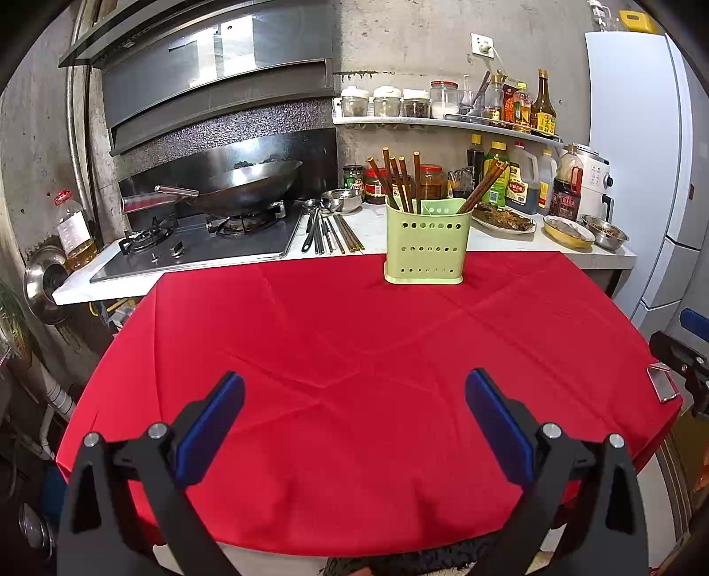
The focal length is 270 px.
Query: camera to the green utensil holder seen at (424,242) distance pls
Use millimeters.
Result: around 419 mm
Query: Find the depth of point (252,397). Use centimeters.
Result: around 29.0 cm
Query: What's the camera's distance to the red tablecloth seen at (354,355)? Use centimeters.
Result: around 34.1 cm
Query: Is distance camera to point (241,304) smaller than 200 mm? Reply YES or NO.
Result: NO
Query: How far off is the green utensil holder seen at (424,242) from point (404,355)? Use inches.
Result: around 7.4 in
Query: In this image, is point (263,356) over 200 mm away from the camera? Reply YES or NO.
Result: YES
